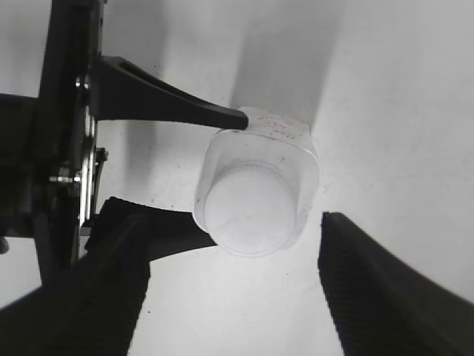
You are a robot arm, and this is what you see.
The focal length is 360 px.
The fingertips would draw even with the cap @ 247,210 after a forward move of 21 millimetres.
